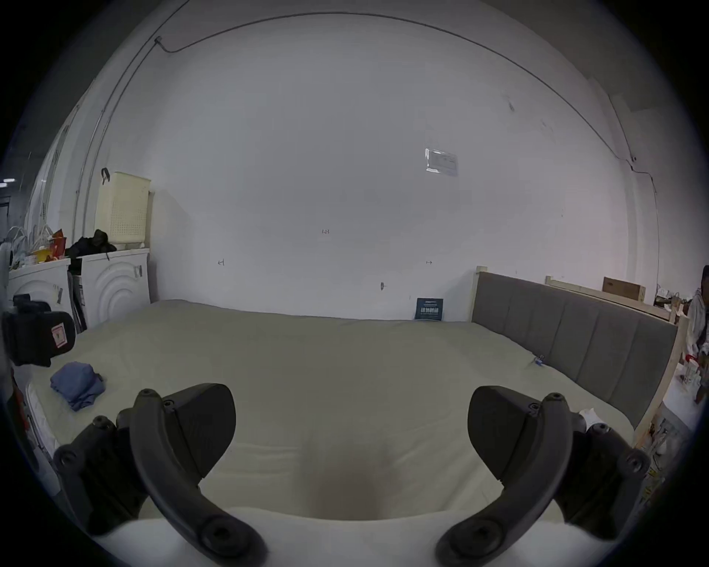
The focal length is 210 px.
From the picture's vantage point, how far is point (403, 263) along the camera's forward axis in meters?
1.180

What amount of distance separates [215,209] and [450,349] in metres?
1.470

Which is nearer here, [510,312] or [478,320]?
[510,312]

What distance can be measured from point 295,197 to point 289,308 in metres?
0.637

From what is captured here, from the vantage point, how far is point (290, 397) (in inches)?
18.22

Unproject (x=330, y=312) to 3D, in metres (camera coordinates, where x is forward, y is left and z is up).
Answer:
(1.192, 0.138, -0.161)

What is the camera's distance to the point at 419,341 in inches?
33.51

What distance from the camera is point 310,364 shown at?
2.064ft

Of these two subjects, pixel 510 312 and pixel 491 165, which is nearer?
pixel 510 312

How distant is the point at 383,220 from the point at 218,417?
3.838ft

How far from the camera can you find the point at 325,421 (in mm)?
396

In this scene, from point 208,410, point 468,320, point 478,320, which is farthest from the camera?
point 468,320

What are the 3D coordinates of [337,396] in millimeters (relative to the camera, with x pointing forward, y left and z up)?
(490, 45, -289)

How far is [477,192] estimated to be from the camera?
1139mm

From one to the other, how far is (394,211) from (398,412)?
3.315 feet

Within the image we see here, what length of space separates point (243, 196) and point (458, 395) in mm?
1382

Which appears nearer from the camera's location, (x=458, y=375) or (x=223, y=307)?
(x=458, y=375)

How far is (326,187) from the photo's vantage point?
108.9cm

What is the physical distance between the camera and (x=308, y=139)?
1032 mm

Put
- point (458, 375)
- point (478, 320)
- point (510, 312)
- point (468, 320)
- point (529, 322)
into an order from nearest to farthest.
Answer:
point (458, 375)
point (529, 322)
point (510, 312)
point (478, 320)
point (468, 320)

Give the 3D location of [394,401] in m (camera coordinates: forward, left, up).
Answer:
(0.480, -0.102, -0.302)

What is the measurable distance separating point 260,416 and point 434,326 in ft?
3.056

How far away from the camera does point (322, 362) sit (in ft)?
2.142
